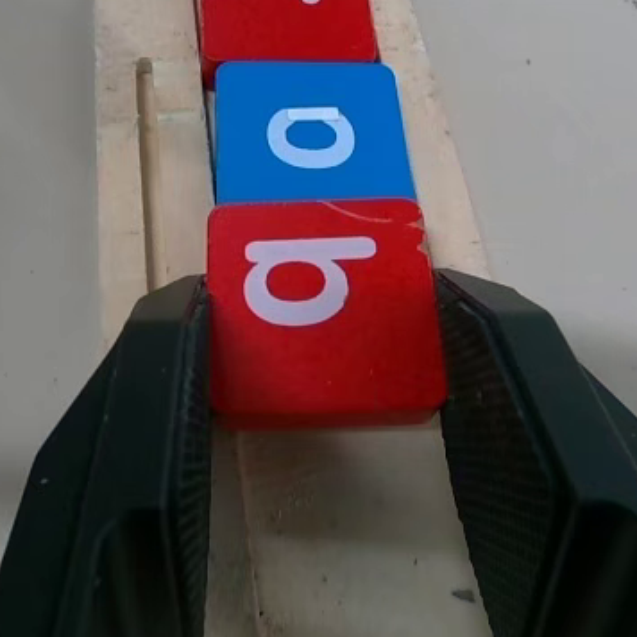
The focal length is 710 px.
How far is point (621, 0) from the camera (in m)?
0.145
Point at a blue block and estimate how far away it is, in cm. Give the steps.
Pixel: (305, 129)
Endpoints: (217, 133), (403, 129)
Size in the image = √((403 - 217)² + (133 - 129)²) = 186 px
Actual size ≈ 2.8 cm
Distance = focal length · actual size / size in the image = 710 · 2.8 / 186 = 10.7 cm
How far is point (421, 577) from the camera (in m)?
0.083
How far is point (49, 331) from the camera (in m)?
0.108
